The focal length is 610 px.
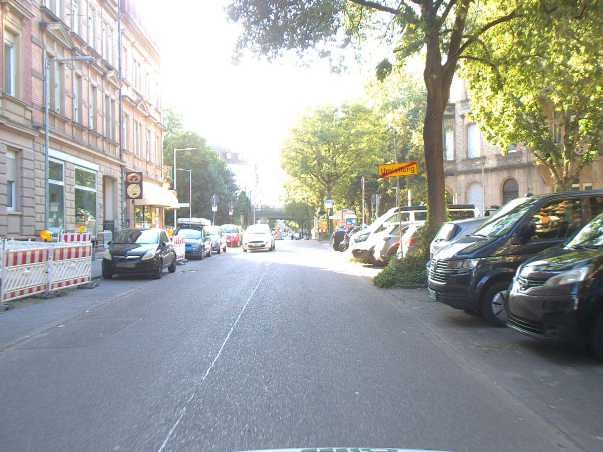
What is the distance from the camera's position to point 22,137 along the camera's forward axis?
21.2m

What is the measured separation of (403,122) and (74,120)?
1684 inches

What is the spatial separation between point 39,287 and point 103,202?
1999 centimetres

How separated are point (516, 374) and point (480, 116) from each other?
81.6ft

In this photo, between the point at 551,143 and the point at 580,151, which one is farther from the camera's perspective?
the point at 580,151

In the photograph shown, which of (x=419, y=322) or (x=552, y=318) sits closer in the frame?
(x=552, y=318)

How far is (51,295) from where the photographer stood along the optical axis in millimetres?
13572

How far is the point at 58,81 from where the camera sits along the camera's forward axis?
2490 centimetres

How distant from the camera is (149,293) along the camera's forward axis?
48.1 feet

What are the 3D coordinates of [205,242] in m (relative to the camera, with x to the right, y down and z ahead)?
(-4.52, 0.76, 28.91)

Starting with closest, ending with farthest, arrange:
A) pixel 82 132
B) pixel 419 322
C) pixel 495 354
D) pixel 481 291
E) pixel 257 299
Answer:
pixel 495 354
pixel 481 291
pixel 419 322
pixel 257 299
pixel 82 132

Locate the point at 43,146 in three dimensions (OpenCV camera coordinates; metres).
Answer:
(-9.60, -2.82, 22.87)

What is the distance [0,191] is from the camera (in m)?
19.5

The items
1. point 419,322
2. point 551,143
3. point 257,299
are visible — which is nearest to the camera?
point 419,322

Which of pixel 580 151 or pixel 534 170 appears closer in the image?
pixel 580 151

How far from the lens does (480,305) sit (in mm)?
8981

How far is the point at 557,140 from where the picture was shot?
115 ft

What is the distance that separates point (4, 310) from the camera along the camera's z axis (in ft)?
37.7

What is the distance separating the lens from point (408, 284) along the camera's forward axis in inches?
555

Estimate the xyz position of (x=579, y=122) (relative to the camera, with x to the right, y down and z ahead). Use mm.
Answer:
(13600, -4807, 29437)

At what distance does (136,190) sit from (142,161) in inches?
175

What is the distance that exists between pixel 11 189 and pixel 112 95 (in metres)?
11.9

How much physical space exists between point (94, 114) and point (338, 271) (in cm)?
1564
